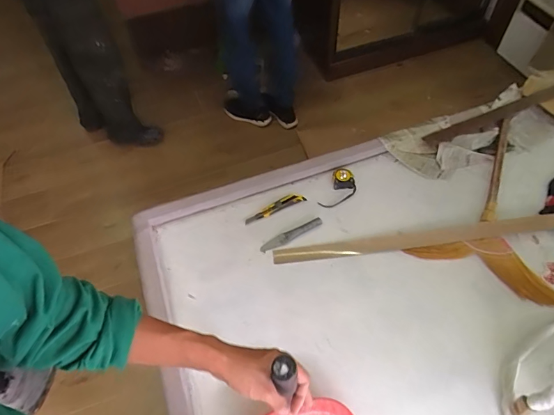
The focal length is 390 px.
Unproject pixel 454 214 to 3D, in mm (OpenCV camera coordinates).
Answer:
(551, 23, 1215)

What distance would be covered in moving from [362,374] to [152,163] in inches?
57.08

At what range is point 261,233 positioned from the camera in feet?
3.935

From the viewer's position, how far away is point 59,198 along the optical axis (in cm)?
194.2

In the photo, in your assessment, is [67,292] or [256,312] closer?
[67,292]

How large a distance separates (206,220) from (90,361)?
0.816 metres

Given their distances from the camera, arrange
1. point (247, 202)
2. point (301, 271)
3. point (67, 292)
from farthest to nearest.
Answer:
1. point (247, 202)
2. point (301, 271)
3. point (67, 292)

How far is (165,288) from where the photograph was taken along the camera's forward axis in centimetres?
110.3

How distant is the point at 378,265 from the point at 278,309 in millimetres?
310

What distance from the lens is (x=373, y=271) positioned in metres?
1.098

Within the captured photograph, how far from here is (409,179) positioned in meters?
1.315

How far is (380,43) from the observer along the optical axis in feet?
7.289

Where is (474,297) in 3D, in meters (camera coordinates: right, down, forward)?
(0.539, 0.246, 1.067)

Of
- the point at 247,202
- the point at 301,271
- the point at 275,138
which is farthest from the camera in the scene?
the point at 275,138

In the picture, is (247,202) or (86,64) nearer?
(247,202)

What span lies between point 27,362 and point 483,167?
136.4 cm

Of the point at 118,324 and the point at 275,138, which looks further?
the point at 275,138

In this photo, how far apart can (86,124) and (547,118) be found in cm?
195.9

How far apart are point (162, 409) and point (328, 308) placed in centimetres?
66.6

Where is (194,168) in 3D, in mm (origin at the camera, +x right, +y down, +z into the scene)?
(-396, -186, 1889)

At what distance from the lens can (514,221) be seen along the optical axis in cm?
118.5

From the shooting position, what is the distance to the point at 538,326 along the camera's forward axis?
1005 mm

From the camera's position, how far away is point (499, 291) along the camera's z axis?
1.080 m
